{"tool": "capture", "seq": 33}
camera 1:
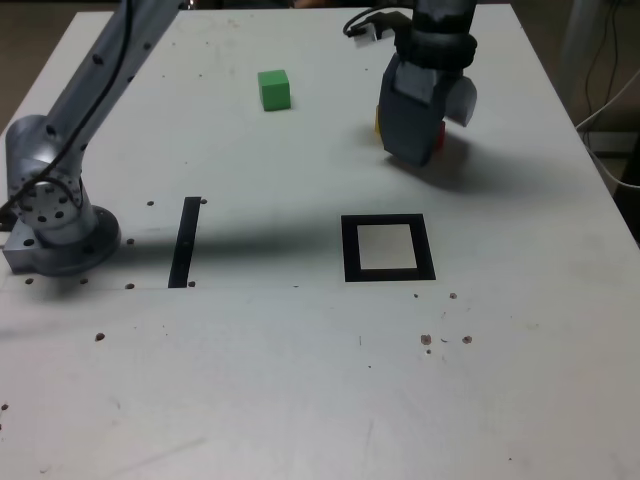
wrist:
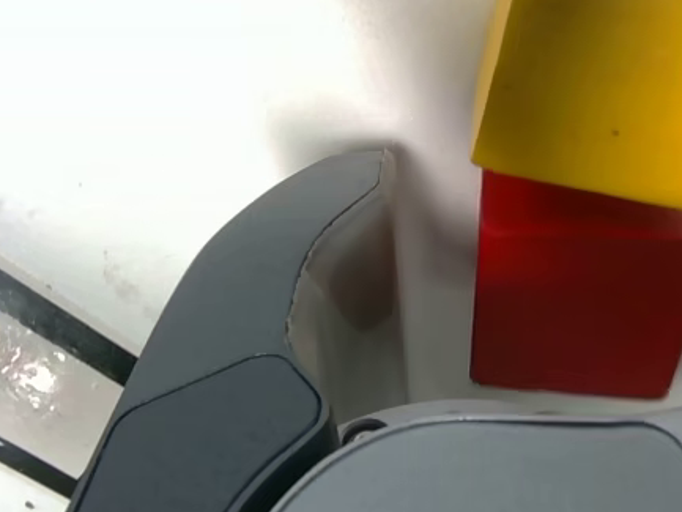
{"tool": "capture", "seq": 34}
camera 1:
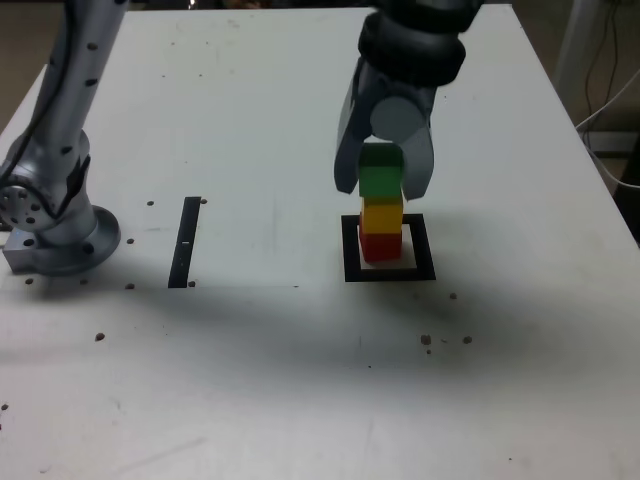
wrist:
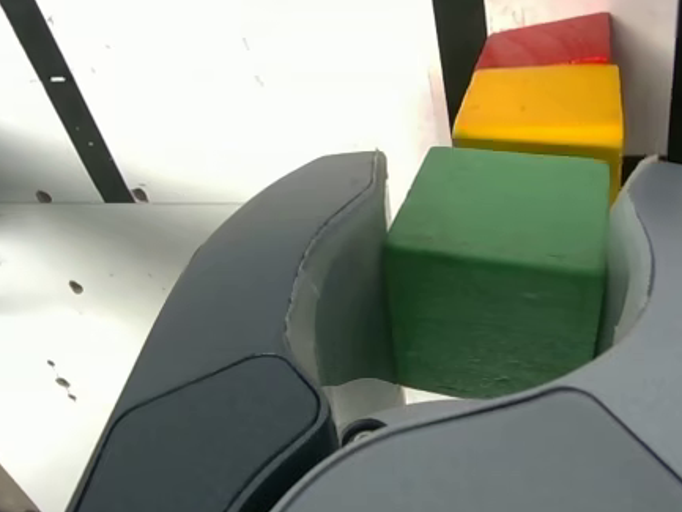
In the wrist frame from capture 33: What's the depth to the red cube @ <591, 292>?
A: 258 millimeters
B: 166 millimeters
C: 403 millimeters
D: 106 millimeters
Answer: D
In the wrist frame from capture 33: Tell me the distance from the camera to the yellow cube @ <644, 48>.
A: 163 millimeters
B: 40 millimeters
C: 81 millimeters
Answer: C
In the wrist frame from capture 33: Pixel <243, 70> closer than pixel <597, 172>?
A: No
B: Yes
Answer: A
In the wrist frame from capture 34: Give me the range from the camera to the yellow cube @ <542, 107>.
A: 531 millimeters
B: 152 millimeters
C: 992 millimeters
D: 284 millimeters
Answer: B
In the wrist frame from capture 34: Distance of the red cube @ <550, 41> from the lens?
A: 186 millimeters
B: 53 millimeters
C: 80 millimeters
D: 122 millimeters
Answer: A
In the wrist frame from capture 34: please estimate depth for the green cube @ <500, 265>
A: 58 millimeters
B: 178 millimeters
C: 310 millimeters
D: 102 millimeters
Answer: D
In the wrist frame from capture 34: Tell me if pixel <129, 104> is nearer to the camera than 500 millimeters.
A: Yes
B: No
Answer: A
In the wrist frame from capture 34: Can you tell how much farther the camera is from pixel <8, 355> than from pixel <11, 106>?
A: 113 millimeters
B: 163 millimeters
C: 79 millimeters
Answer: B
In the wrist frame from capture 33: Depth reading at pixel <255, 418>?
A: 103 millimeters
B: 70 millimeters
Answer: B
